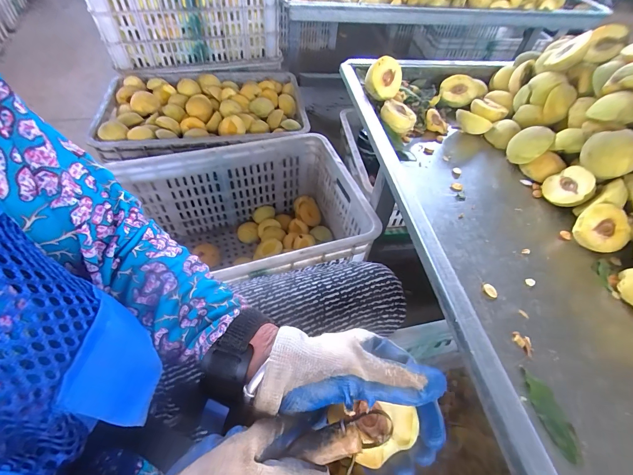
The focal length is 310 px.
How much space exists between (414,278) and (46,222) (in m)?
0.724

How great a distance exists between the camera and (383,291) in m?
0.377

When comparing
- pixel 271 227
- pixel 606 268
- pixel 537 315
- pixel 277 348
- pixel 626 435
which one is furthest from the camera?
pixel 271 227

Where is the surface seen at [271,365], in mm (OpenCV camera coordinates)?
(-31, 89, 218)

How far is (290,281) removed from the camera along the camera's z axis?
1.268ft

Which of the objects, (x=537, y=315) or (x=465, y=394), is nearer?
(x=537, y=315)

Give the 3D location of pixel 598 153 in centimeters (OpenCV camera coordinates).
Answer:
(40.2, -12.0, 44.4)

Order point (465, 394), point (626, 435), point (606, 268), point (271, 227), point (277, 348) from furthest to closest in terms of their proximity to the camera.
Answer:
point (271, 227)
point (465, 394)
point (606, 268)
point (626, 435)
point (277, 348)

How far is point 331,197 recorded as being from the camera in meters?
0.775

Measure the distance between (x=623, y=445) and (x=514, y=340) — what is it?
11.4 centimetres

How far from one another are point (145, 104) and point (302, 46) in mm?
1198

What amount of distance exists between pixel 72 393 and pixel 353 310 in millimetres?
268

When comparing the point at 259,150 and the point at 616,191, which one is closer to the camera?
the point at 616,191

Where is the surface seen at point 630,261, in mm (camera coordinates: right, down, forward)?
(417, 32, 414)

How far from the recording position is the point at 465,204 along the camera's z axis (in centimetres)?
47.1

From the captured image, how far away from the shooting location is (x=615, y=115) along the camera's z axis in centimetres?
45.0

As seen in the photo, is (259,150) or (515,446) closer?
(515,446)

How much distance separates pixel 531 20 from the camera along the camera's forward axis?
1.177m

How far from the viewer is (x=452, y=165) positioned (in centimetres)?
53.0

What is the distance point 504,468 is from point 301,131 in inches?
32.45

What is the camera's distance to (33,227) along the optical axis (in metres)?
0.187

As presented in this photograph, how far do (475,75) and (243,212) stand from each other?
2.172 feet

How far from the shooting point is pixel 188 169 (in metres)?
0.733
